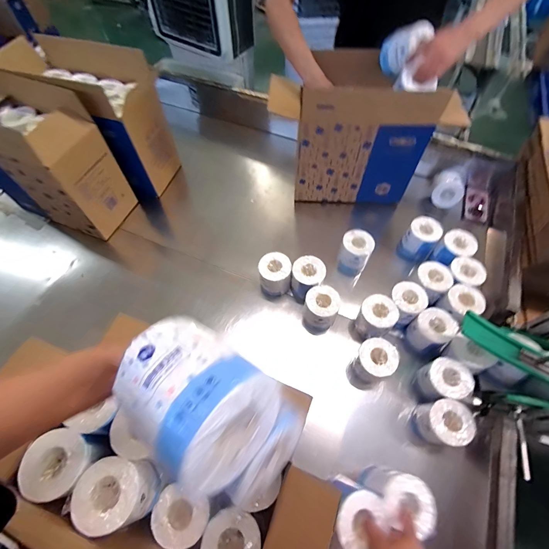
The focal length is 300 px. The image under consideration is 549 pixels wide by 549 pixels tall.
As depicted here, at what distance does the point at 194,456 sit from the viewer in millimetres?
192

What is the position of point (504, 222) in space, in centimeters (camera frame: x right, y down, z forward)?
(77.5, -17.4, 100.8)

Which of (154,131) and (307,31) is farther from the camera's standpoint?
(307,31)

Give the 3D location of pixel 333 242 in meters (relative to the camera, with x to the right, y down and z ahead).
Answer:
(0.253, -0.138, 1.275)

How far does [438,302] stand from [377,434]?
419 mm

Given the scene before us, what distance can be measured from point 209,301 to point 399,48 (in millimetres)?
941

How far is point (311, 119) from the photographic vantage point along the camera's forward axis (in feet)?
2.89

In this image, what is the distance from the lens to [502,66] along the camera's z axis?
1.71 metres

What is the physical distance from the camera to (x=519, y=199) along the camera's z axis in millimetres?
992

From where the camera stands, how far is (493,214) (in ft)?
3.74

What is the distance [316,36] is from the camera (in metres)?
2.15

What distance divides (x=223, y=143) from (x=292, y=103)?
1.14m

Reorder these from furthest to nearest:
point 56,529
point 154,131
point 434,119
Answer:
1. point 154,131
2. point 434,119
3. point 56,529

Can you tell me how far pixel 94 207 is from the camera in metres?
0.99

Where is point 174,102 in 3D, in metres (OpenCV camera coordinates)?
(-0.457, -0.784, 1.363)

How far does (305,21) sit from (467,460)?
2.65 m

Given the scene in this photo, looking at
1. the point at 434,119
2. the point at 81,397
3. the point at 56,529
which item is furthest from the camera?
the point at 434,119

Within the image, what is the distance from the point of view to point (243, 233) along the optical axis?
4.399 feet

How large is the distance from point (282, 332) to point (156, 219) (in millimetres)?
699

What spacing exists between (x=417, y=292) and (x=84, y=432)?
2.715 ft

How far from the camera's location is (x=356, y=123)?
879mm

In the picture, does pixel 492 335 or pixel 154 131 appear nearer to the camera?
pixel 492 335

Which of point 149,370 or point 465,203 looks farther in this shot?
point 465,203
